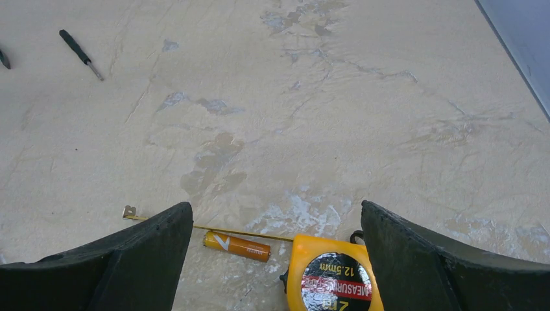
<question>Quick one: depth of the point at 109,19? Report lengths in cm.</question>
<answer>Around 29.6 cm.</answer>
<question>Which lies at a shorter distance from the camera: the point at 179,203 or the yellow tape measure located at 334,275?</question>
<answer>The point at 179,203 is closer.</answer>
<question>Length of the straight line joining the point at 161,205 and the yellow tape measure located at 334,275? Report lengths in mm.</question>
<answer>~127 mm</answer>
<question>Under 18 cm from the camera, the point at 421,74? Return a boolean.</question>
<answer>false</answer>
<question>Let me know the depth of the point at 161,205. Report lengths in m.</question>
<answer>Roughly 0.200 m from the viewpoint.</answer>
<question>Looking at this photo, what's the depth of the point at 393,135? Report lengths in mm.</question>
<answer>Estimated at 231 mm.</answer>
